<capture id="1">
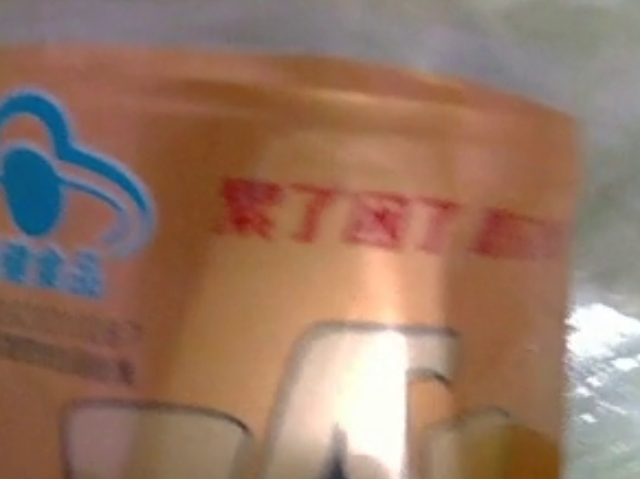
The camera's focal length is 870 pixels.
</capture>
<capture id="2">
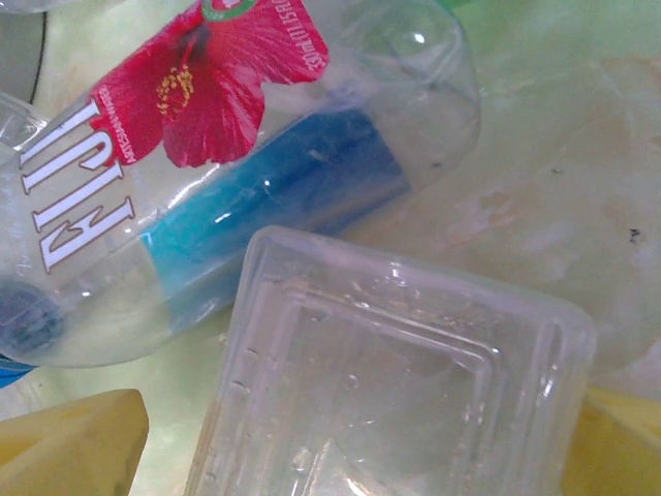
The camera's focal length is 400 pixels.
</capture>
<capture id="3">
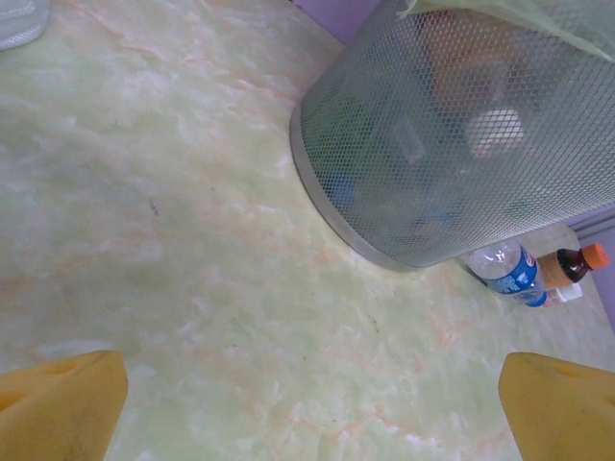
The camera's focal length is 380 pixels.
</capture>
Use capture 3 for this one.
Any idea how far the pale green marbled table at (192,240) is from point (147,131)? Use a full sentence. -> Going straight from the pale green marbled table at (192,240) to point (147,131) covers 81 millimeters.
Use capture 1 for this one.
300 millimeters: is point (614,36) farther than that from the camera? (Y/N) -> N
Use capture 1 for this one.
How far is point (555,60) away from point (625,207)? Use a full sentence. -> In the real scene, point (555,60) and point (625,207) are separated by 23 millimeters, point to point.
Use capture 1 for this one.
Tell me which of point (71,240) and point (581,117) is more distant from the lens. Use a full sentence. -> Seen from the camera, of point (71,240) and point (581,117) the further one is point (581,117).
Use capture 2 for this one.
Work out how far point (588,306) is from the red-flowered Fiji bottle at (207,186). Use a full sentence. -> Point (588,306) and the red-flowered Fiji bottle at (207,186) are 93 millimeters apart.
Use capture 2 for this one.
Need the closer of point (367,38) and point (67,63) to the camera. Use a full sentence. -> Of point (367,38) and point (67,63), the one in front from the camera's view is point (367,38).
